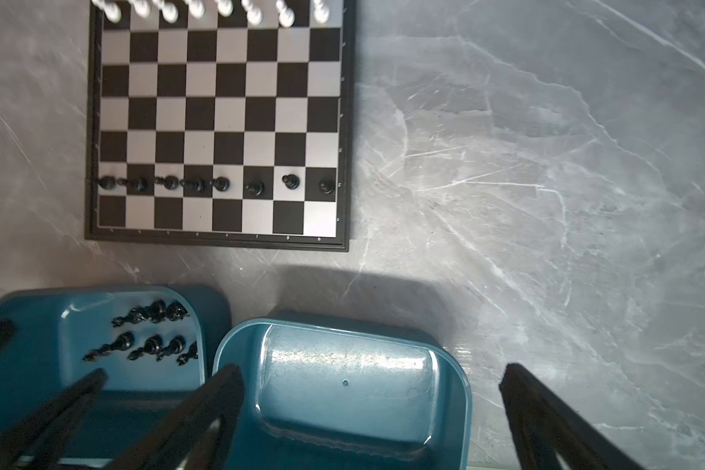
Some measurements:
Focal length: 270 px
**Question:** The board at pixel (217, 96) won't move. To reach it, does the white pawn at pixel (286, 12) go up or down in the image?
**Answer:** Down

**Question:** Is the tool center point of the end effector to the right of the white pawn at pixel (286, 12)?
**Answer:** Yes

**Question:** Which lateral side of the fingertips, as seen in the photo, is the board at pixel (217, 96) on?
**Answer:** Left

